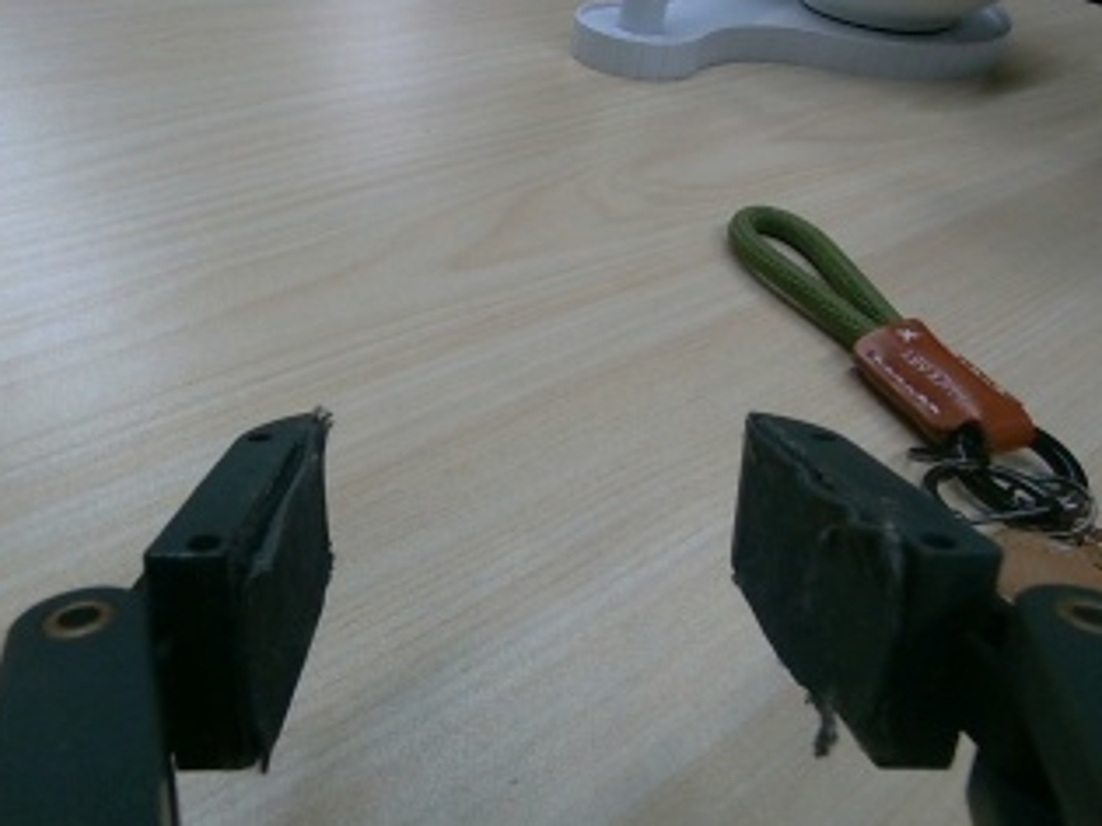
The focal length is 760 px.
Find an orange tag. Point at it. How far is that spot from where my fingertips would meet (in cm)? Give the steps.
Where the fingertips would meet: at (537, 463), depth ≈ 11.4 cm
Orange tag: at (928, 379), depth ≈ 17.7 cm
Forward = object depth − fingertip depth = 17.7 − 11.4 = 6.3 cm
Right of the fingertips ≈ 9.7 cm
Down from the fingertips ≈ -1.5 cm
Straight-line distance = √(forward² + right² + down²) = √(6.3² + 9.7² + (-1.5)²) = 11.7 cm
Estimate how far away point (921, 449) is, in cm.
17.2
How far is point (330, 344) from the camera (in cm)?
18.4
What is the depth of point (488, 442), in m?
0.166
